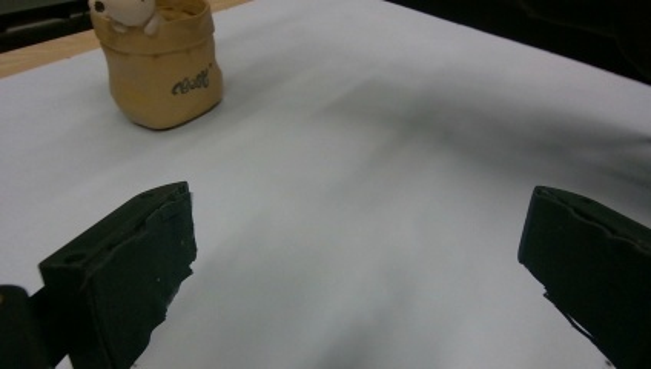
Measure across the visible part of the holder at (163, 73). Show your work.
Real size ≈ 7.4 cm
Edge pixels: (107, 68), (213, 51)
Apparent size = √((213 - 107)² + (68 - 51)²) = 107 px
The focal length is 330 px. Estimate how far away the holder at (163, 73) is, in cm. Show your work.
Distance = focal length · real size / apparent size = 330 · 7.4 / 107 = 22.8 cm
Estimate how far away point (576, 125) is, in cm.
32.1
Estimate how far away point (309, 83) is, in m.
0.33
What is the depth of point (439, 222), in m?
0.22
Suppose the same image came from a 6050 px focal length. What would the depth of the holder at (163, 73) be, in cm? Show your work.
Distance = focal length · real size / apparent size = 6050 · 7.4 / 107 = 418.4 cm
